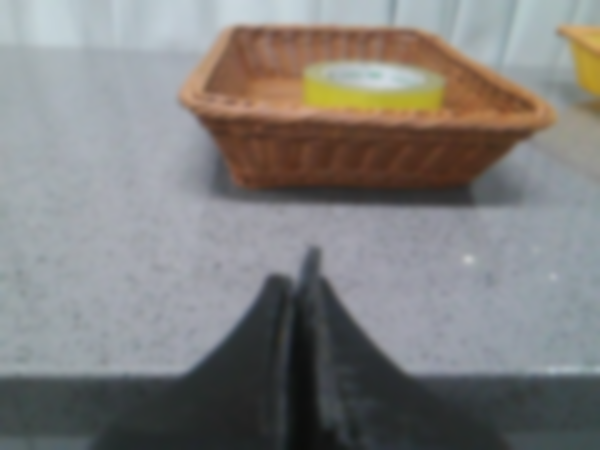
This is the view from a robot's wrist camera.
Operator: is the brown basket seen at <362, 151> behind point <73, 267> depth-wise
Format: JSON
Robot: {"result": true}
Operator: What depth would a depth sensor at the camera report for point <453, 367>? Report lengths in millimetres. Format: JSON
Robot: {"result_mm": 189}
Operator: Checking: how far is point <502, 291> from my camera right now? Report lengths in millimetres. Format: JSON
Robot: {"result_mm": 234}
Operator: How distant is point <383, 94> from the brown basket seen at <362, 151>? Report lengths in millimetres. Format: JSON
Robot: {"result_mm": 50}
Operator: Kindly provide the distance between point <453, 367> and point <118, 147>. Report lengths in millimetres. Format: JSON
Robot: {"result_mm": 303}
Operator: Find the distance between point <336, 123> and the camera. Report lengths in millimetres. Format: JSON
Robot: {"result_mm": 266}
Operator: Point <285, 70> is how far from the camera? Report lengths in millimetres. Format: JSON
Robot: {"result_mm": 563}
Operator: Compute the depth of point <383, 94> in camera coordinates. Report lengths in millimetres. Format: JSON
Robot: {"result_mm": 313}
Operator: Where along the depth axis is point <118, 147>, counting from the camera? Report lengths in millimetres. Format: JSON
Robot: {"result_mm": 375}
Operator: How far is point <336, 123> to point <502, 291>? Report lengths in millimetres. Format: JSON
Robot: {"result_mm": 126}
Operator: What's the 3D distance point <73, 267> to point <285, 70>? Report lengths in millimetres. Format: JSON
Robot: {"result_mm": 394}
